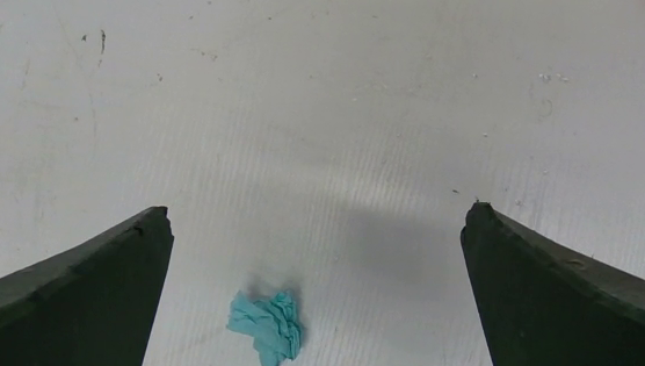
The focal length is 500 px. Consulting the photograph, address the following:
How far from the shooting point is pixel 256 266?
12.78 inches

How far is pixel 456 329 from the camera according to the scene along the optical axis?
0.30m

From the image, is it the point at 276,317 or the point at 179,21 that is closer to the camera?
the point at 276,317

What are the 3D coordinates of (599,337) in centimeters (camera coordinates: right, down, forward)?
(4.3, 2.4, 7.8)

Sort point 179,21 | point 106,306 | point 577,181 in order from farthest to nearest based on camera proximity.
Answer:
point 179,21
point 577,181
point 106,306

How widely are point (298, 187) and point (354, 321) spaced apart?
9.0cm

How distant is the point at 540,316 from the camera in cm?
9.9

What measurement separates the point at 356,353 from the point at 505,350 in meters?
0.20

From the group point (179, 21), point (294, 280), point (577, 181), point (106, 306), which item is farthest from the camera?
point (179, 21)

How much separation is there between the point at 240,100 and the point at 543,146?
192 millimetres

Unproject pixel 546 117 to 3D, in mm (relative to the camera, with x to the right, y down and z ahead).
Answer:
(131, -39, 292)

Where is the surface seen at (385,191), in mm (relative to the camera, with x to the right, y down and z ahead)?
(38, 4, 309)

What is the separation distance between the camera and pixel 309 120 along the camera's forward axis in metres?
0.32

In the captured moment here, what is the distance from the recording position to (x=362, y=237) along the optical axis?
31.1 centimetres

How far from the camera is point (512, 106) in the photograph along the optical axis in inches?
11.65

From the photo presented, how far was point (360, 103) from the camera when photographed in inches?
12.39

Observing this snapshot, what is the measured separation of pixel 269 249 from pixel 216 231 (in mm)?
39

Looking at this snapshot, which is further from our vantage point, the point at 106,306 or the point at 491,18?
the point at 491,18

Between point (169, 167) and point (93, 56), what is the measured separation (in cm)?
10.5

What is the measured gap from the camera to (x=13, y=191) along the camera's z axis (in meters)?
0.37

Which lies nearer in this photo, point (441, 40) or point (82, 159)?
point (441, 40)

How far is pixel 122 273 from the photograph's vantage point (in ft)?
0.37

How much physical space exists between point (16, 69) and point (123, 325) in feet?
1.11
